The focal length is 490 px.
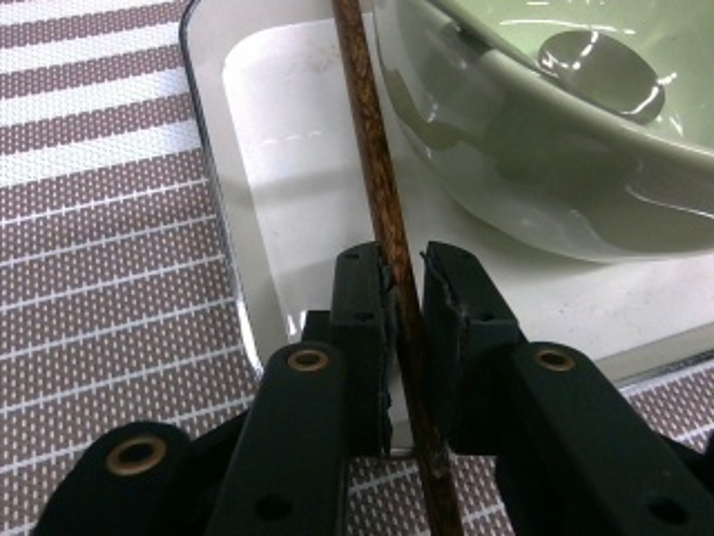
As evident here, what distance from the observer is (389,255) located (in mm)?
101

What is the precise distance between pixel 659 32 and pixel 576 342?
0.316ft

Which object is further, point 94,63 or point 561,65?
point 94,63

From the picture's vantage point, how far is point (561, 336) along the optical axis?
0.120 metres

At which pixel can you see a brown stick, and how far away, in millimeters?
(375,168), 106 millimeters

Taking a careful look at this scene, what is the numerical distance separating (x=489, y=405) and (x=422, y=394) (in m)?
0.015

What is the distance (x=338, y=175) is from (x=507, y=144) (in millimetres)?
66

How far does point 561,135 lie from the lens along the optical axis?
0.070 meters

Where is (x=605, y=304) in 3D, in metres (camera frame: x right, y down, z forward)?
(0.064, 0.009, 0.124)

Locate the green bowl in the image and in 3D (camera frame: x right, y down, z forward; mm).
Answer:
[666, 144], at (40, -16, 63)

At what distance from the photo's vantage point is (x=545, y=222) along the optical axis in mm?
98

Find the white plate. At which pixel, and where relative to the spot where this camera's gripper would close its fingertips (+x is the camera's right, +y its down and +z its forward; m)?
(253, 157), offset (-0.039, -0.039, 0.025)

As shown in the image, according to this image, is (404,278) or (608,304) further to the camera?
(608,304)

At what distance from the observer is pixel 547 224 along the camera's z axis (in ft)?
0.322

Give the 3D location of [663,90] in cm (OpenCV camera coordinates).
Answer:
(8.9, -5.1, 13.9)

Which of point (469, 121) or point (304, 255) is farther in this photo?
point (304, 255)

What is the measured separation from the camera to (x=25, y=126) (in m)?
0.142

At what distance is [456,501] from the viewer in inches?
3.27

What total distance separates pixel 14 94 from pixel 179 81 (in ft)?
0.163

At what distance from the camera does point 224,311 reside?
0.120 metres
